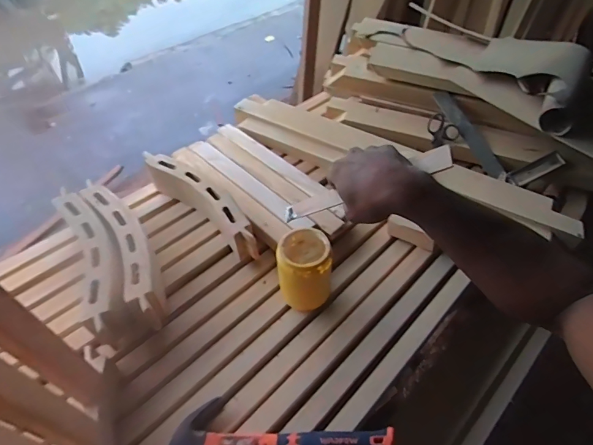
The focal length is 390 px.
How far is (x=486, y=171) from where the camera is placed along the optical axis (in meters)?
0.935

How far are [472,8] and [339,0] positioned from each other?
648 millimetres

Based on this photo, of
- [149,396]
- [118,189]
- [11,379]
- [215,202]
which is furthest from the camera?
[118,189]

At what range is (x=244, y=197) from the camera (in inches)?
33.72

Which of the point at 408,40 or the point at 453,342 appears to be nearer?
the point at 453,342

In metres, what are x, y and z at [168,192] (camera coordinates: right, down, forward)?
(-0.279, -0.066, 0.902)

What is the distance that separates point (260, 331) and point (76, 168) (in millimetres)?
2155

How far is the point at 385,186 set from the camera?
0.399 m

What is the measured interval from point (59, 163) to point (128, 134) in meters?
0.421

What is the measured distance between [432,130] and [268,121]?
0.431 meters

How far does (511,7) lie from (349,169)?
1912 mm

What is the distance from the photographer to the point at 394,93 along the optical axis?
42.14 inches

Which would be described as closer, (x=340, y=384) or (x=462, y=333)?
(x=340, y=384)

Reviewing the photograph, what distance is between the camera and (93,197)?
0.798 m

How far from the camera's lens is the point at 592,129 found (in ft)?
2.693

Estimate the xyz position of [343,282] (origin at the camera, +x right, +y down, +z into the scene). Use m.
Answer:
(0.103, 0.125, 0.800)

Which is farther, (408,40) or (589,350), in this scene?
(408,40)

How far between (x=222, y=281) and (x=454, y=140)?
65.6cm

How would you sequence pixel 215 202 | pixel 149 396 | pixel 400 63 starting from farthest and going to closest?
pixel 400 63
pixel 215 202
pixel 149 396

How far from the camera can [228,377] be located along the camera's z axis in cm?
70.3

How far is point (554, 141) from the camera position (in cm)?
84.2

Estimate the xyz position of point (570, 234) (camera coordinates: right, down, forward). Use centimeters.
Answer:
(59.1, 2.6, 76.3)

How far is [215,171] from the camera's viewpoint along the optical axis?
0.901 meters
